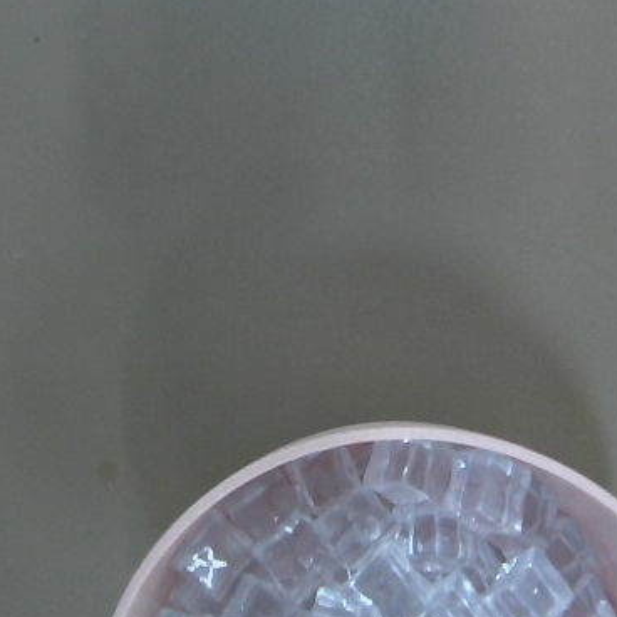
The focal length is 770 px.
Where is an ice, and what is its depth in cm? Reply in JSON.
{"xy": [409, 471], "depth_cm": 27.8}
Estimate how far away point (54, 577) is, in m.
0.35
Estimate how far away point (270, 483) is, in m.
0.28
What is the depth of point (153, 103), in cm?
33.5
